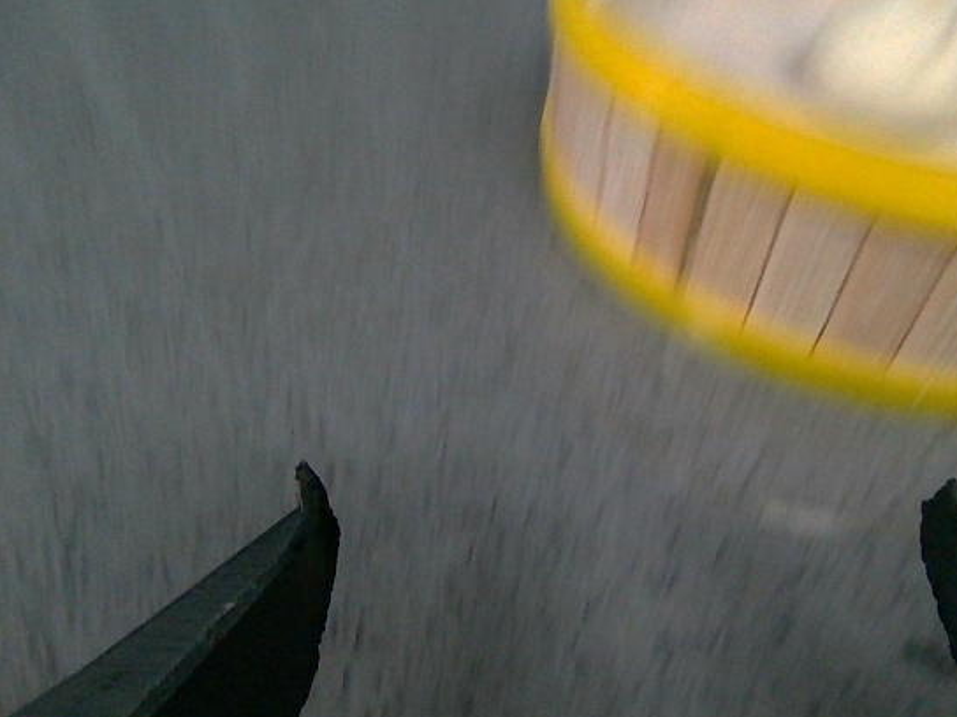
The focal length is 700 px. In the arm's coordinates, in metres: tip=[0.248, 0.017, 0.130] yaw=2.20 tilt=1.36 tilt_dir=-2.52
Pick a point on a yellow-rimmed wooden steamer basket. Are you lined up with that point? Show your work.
Yellow-rimmed wooden steamer basket: at (942, 275)
Going straight down, the gripper lands at: (594, 662)
Gap right in the picture ≈ 0.069 m
Gap up in the picture ≈ 0.060 m
Picture right, in the arm's axes = (cos(yaw), sin(yaw)) = (cos(2.20), sin(2.20)) = (-0.589, 0.808)
Picture up, in the arm's axes = (-sin(yaw), cos(yaw)) = (-0.808, -0.589)
Move = gap right × picture right + gap up × picture up = 0.069 × (-0.589, 0.808) + 0.060 × (-0.808, -0.589) = (-0.089, 0.020) m
New position = tip + move = (0.248, 0.017) + (-0.089, 0.020) = (0.159, 0.037) m
Distance to move = √((-0.089)² + 0.020²) = 0.091 m
Lined up (within 0.02 m)? 0.091 ≥ 0.02, so no
